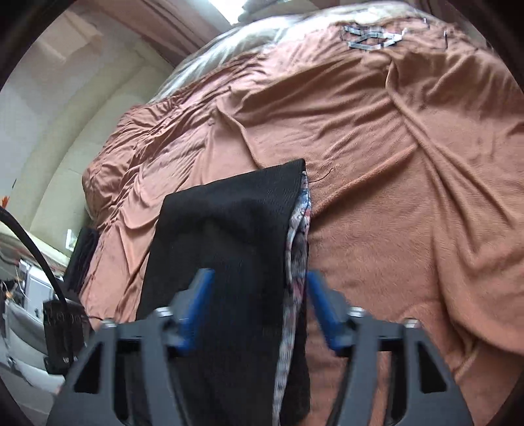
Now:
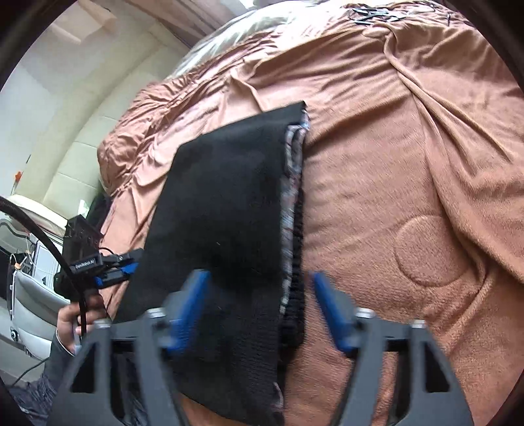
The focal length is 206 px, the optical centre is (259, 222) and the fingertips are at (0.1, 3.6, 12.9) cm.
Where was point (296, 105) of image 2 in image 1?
[295, 164]
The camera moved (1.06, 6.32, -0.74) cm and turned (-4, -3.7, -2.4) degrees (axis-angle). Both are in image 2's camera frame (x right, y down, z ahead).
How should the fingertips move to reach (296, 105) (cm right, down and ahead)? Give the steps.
In image 1: (295, 164)
Lens distortion: too large to triangulate
Depth ≈ 20.1 cm
Right of the camera ≈ 4.2 cm
Down from the camera ≈ -13.1 cm
From the fingertips = (right, down, depth) - fingertips = (4.2, -13.1, 20.1) - (0.1, 3.6, 12.9) = (4.1, -16.7, 7.2) cm
Is that point where the fingertips would close? no
